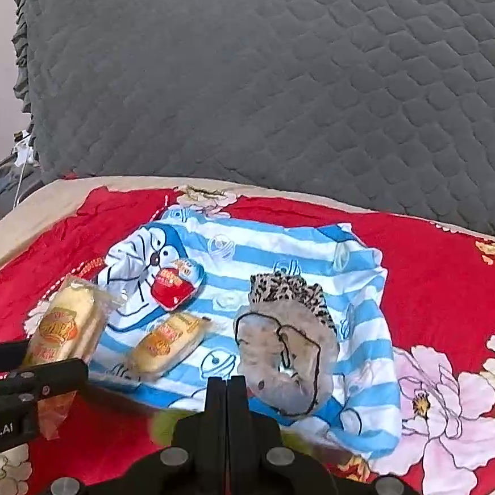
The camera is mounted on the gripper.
Q: Relative to the cloth at (x=359, y=419), is steering to the right a move away from or toward it?
(1) toward (2) away from
A: 1
Q: To move the grey quilted cover at (x=378, y=62) to the centre of the picture, should it be slid left or right?
(1) left (2) right
A: 1
Q: A crop window starts centred on the image; to move it farther from the grey quilted cover at (x=378, y=62), should it slide right or left?
(1) right (2) left
A: 2
